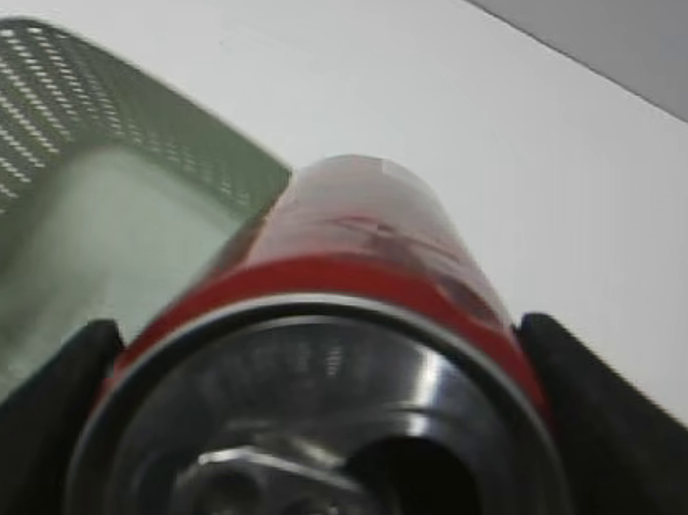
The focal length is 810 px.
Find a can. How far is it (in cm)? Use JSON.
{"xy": [315, 456], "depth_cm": 8.3}
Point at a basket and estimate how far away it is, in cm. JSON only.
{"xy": [99, 192], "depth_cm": 47.9}
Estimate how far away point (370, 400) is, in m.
0.082
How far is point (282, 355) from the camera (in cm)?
8.2
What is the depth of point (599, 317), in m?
0.456
